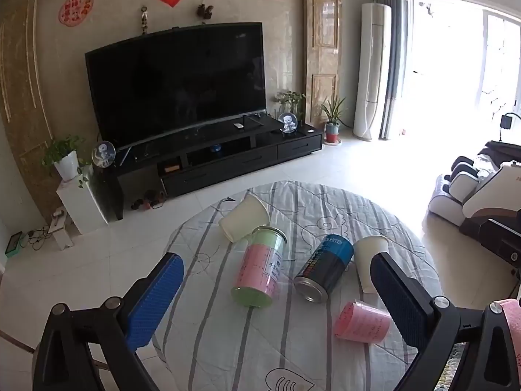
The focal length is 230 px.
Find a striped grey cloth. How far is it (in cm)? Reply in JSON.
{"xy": [275, 364], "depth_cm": 25.5}
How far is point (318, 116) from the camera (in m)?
2.472
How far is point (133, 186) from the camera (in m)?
1.812
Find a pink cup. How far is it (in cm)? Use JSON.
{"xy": [360, 322], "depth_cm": 25.6}
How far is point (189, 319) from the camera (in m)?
0.309
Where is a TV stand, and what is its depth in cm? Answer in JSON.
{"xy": [191, 160], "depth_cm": 171.0}
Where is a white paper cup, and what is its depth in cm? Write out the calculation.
Position in the image: (250, 214)
Endpoints: (226, 237), (263, 204)
Size in pixels = sqrt((263 - 226)^2 + (237 - 204)^2) = 50 px
Physical size ≈ 9.9 cm
Depth = focal length * physical size / size in pixels = 230 * 9.9 / 50 = 45.5 cm
